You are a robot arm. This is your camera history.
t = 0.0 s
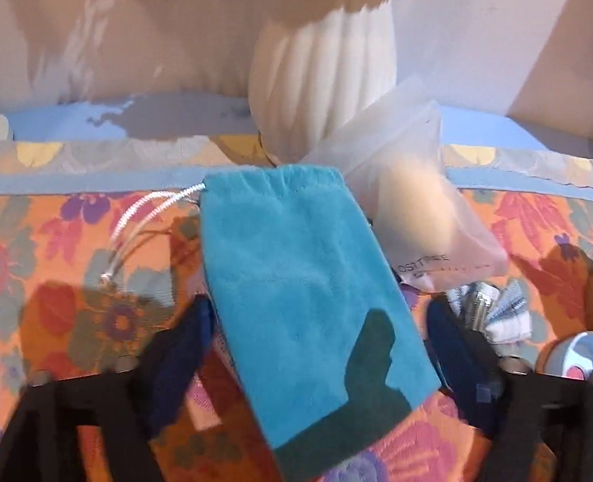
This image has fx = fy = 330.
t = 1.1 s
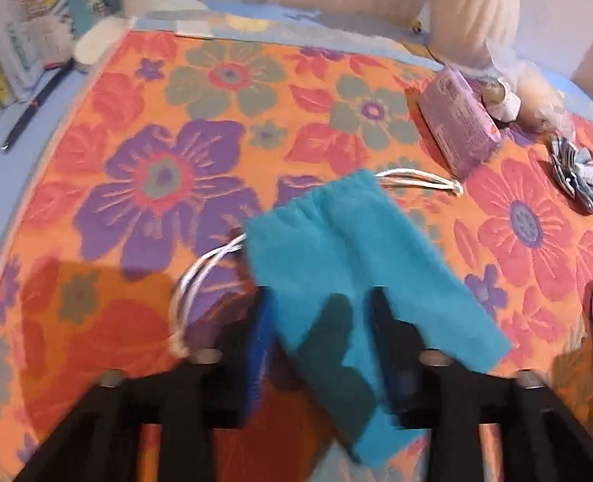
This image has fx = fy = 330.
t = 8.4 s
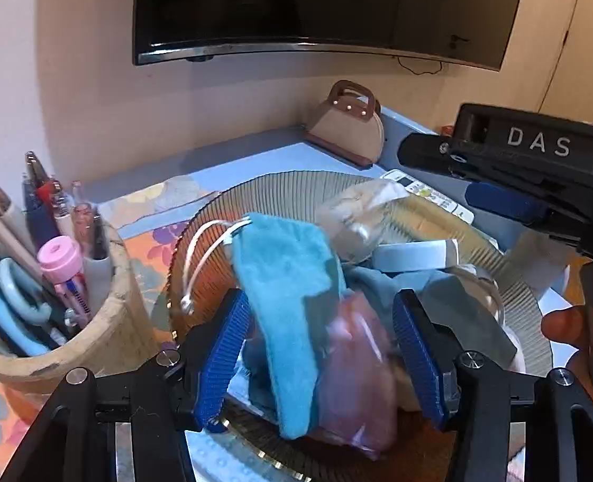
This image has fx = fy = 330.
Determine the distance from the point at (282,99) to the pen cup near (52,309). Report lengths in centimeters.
Approx. 45.2 centimetres.
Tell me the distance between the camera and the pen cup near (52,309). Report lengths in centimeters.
Approx. 10.8 centimetres.
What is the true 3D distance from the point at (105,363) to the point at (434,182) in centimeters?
Approx. 43.4 centimetres.
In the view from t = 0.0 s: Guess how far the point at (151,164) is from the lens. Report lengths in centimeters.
Approx. 20.5 centimetres.
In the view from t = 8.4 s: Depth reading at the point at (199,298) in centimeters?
Approx. 17.3 centimetres.
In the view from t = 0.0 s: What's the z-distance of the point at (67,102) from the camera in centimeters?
Approx. 24.9 centimetres.
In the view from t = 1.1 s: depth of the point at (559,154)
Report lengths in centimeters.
Approx. 21.1 centimetres.
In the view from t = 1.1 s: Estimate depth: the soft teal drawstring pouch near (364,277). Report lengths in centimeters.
Approx. 14.3 centimetres.
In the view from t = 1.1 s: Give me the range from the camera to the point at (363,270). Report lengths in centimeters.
Approx. 14.5 centimetres.
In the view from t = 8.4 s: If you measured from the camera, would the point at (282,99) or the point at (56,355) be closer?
The point at (56,355).
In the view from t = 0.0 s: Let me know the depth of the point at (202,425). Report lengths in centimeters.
Approx. 12.8 centimetres.
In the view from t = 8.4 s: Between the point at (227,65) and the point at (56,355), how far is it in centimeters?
Approx. 39.3 centimetres.
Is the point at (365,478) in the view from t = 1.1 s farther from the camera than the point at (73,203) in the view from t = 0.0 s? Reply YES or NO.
NO.
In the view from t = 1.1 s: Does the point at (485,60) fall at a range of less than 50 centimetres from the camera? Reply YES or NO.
YES.
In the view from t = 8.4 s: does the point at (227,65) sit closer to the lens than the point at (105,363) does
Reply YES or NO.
NO.
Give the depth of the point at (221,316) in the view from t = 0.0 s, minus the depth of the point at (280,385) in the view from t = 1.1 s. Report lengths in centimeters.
-3.1 centimetres.
